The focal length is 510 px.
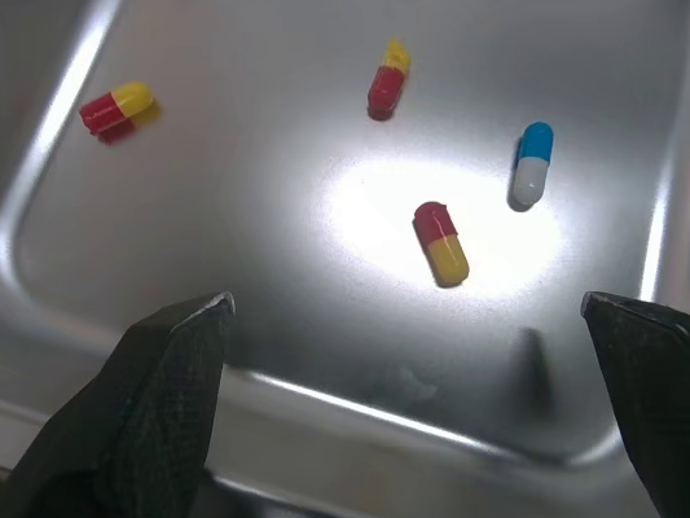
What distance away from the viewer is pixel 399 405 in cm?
11.4

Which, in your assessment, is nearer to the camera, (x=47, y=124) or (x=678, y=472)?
(x=678, y=472)

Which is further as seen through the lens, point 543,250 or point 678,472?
point 543,250

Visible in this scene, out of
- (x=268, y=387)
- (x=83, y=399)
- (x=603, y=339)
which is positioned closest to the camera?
(x=83, y=399)

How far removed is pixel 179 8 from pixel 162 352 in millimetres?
117

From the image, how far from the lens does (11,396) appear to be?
10.2 centimetres

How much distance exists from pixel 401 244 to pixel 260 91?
5.7cm

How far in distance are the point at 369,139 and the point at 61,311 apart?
86 mm

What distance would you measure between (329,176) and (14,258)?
0.079m

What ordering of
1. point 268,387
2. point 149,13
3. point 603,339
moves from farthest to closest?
1. point 149,13
2. point 268,387
3. point 603,339

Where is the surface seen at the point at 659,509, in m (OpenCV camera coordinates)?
(0.048, 0.038, 0.075)

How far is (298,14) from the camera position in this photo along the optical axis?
14.5cm

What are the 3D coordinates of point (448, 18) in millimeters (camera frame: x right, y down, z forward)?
(29, -68, 142)

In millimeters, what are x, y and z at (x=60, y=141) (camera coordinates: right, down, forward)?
(-76, -31, 139)

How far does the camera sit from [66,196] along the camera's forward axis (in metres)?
0.135

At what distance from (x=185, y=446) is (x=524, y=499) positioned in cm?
6.8

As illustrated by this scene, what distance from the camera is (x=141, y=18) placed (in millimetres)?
148

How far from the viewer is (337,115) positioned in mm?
136

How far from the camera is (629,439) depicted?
0.273 ft

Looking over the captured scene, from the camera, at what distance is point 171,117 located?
139 mm

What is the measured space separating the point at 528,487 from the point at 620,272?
55 millimetres

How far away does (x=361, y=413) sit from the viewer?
0.371ft

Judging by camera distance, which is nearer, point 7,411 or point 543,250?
point 7,411
